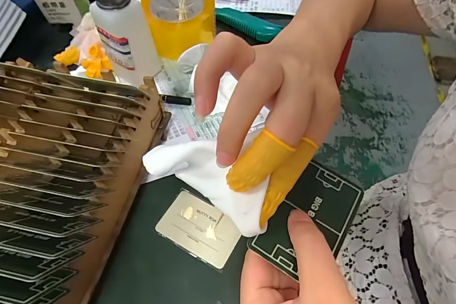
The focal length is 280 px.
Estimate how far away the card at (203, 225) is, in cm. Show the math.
Edges: (167, 209), (233, 251)
Real span ≈ 8.4 cm
Span in pixels = √((233 - 167)² + (251 - 209)²) = 78 px
Depth = focal length · real span / span in pixels = 280 · 8.4 / 78 = 30.2 cm
